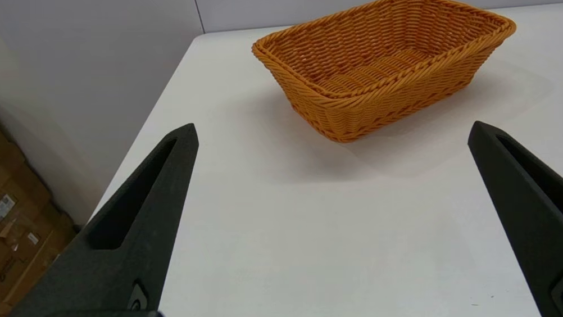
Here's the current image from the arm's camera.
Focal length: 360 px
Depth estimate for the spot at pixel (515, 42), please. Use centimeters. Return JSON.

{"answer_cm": 55.2}

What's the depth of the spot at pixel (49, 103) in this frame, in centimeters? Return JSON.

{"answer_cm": 82.9}

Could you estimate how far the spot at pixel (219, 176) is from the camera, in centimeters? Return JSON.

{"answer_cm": 41.0}

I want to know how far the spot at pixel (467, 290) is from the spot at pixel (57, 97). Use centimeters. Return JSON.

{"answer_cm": 86.2}

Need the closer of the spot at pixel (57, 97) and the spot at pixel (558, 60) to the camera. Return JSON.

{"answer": "spot at pixel (558, 60)"}

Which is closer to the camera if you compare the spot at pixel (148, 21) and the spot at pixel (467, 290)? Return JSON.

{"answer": "spot at pixel (467, 290)"}

